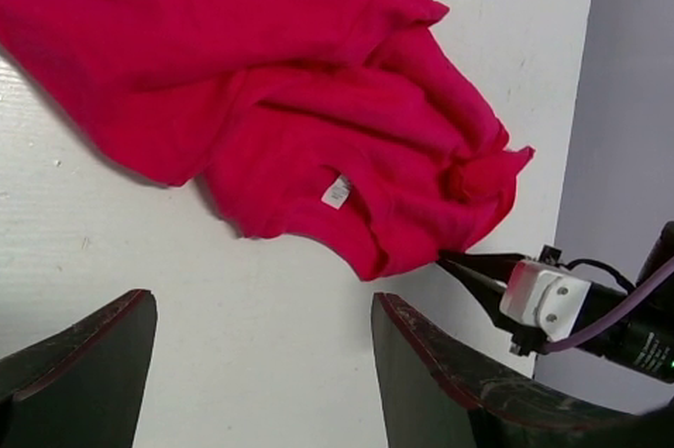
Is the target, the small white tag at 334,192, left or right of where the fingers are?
right

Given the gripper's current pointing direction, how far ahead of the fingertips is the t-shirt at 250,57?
177 mm

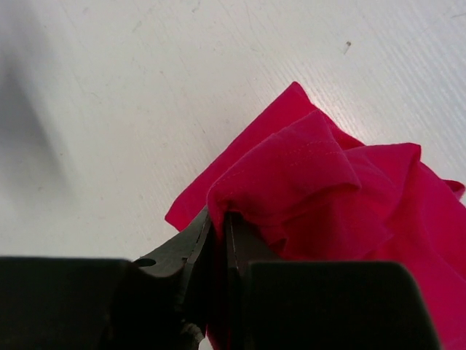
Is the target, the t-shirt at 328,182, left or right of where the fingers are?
right

